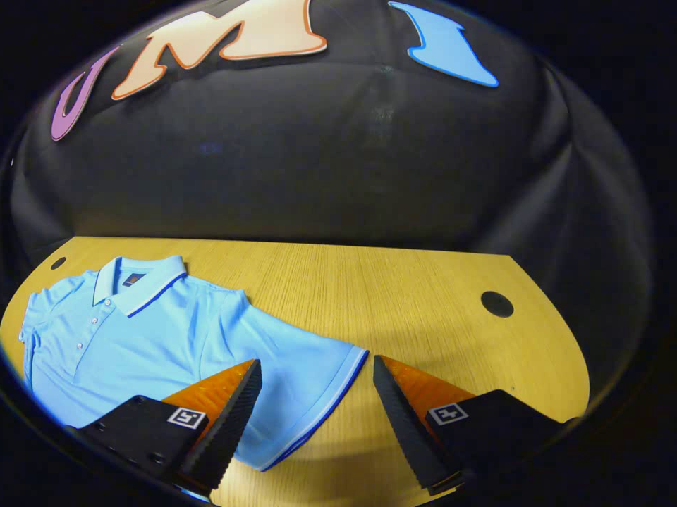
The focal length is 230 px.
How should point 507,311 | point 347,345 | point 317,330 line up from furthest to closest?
1. point 507,311
2. point 317,330
3. point 347,345

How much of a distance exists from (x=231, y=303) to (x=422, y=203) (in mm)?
315

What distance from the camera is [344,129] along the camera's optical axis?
10.20 inches

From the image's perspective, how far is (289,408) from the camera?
130 mm

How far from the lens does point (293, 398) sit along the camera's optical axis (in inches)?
5.47

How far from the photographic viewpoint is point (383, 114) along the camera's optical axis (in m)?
0.24

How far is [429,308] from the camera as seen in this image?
244 millimetres

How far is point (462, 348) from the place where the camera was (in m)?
0.19

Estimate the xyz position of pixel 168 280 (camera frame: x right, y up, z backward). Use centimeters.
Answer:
(-23.0, -4.1, -23.9)

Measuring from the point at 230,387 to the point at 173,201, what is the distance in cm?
35.9

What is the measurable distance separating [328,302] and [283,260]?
0.11m

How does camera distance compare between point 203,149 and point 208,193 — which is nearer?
point 203,149

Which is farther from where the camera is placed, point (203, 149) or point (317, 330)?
point (203, 149)

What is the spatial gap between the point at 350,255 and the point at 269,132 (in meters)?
0.24

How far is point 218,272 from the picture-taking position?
0.917 ft

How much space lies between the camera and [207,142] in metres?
0.25

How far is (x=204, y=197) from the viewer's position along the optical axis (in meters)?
0.30

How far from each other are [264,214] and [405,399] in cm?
32.8

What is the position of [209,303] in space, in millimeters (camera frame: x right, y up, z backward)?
(-147, -64, -222)

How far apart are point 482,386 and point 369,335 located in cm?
13.8

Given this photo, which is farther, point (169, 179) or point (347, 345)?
point (169, 179)

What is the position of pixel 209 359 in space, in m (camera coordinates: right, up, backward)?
(-0.115, -0.109, -0.157)

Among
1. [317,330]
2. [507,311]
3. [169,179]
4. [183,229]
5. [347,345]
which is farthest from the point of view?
[183,229]
